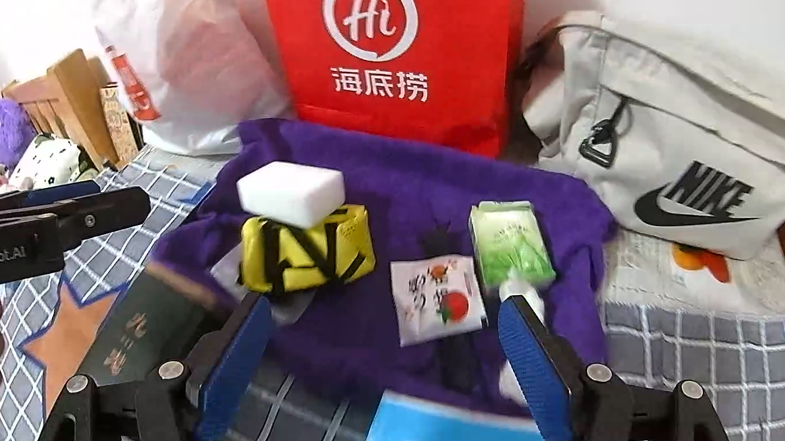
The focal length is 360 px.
Query: Which side of the pale grey backpack seen at (x=678, y=141) do I nudge, left or right, so it ends up closer to the middle of the image?
Result: right
Query: Which way, left or right, is the correct direction to pan the camera to centre the pale grey backpack seen at (x=678, y=141)?
Result: right
